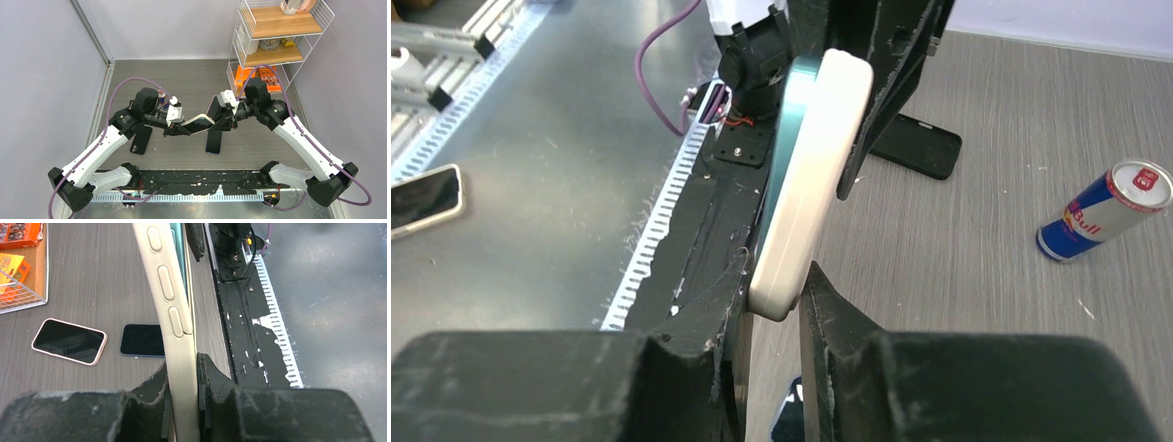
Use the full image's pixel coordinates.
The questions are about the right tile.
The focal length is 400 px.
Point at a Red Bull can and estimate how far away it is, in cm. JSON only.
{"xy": [1096, 214], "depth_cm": 37.5}
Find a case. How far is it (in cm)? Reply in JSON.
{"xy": [810, 184], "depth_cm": 10.4}
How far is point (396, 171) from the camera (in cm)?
54.1
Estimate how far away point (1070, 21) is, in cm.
63.7
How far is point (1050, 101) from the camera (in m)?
0.571
